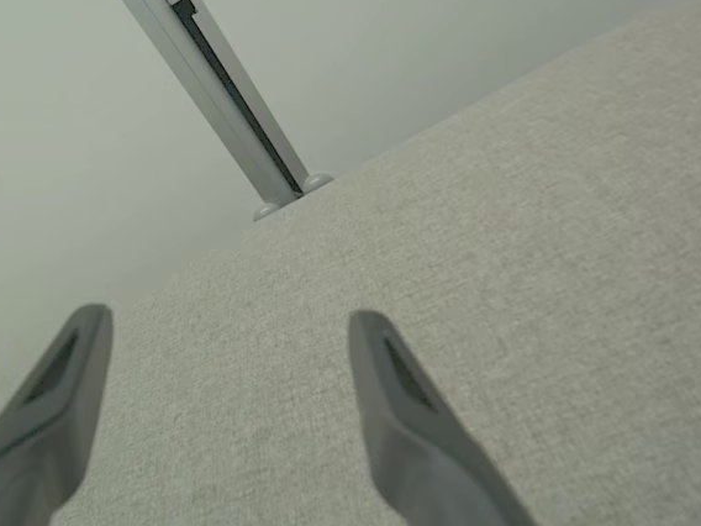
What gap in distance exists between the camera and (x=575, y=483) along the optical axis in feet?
0.596

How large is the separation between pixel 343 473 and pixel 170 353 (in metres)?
0.149

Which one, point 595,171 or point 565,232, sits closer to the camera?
point 565,232

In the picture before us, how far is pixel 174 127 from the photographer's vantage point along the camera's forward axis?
2.127ft

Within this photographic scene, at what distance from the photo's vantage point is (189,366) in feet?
1.009

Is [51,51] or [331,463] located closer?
[331,463]

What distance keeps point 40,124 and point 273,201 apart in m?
0.278

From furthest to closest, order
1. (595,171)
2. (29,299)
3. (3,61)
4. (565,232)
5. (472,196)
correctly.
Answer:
1. (29,299)
2. (3,61)
3. (472,196)
4. (595,171)
5. (565,232)

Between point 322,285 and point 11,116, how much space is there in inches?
19.77

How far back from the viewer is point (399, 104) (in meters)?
0.675

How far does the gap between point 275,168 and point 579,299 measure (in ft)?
1.688

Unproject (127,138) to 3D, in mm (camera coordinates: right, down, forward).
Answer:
(-248, -140, 648)

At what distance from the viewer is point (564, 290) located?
238 millimetres

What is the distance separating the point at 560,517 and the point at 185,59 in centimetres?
57.2

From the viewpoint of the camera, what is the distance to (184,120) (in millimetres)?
647

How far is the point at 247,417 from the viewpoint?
25.5cm

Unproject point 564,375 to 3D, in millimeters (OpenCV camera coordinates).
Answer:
(68, 37, 209)

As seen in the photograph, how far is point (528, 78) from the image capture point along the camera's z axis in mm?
396

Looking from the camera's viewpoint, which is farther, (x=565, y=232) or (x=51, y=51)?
(x=51, y=51)

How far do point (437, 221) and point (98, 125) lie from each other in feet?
1.557

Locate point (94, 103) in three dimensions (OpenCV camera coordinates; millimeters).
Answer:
(-276, -175, 622)

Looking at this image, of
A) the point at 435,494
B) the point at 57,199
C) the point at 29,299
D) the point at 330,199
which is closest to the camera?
the point at 435,494

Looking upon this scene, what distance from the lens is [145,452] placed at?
0.268 metres
